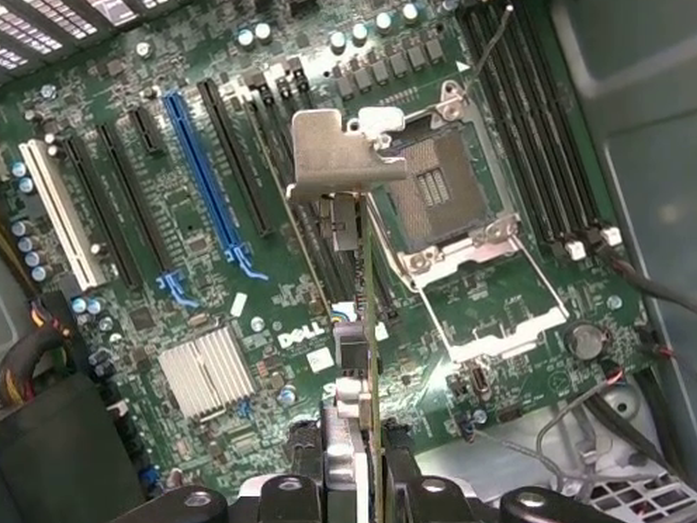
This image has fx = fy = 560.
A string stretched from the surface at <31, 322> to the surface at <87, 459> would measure 3.6 in.
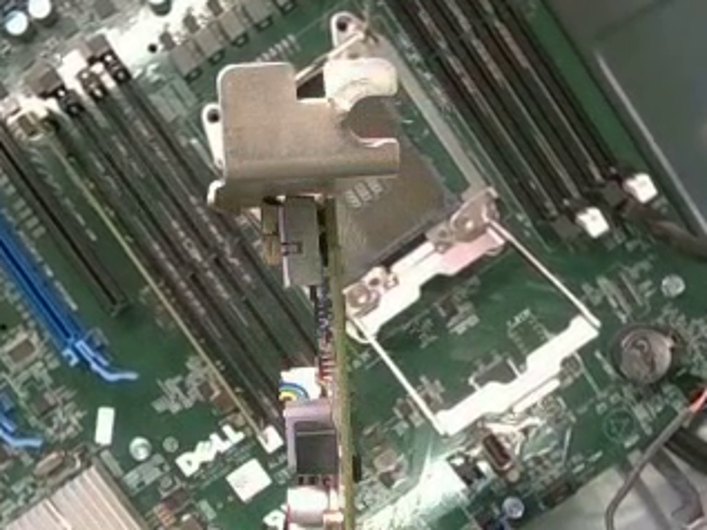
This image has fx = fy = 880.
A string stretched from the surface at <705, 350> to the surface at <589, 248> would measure 2.3 in.
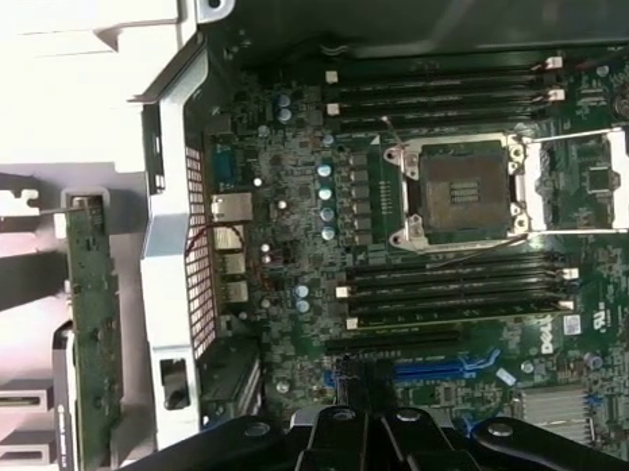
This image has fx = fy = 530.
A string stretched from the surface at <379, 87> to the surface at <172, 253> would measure 7.8 in.
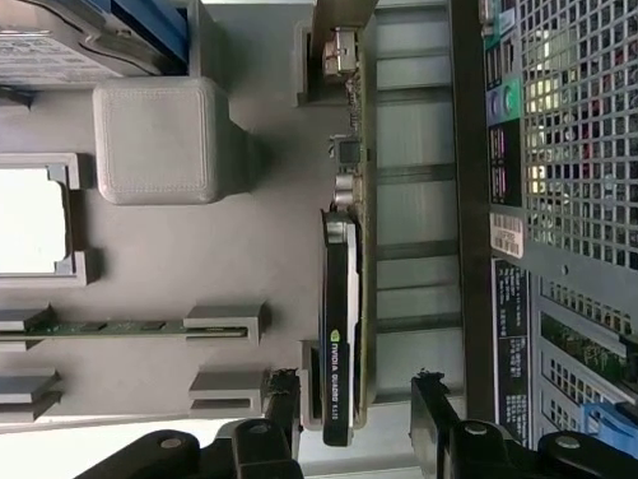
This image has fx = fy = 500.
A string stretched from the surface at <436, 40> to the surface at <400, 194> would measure 3.1 in.
